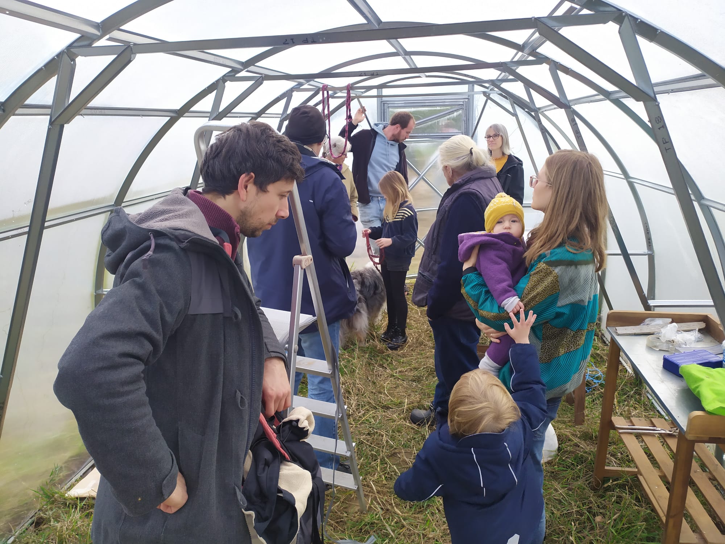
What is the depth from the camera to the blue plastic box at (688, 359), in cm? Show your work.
Edges: (662, 367), (721, 358)
Actual span parallel to the image plane ≈ 29.6 cm
Span in the image = √((721 − 662)² + (367 − 358)²) = 60 px
Focal length ≈ 490 px
Depth = focal length × actual span / span in the image = 490 × 29.6 / 60 = 241.7 cm
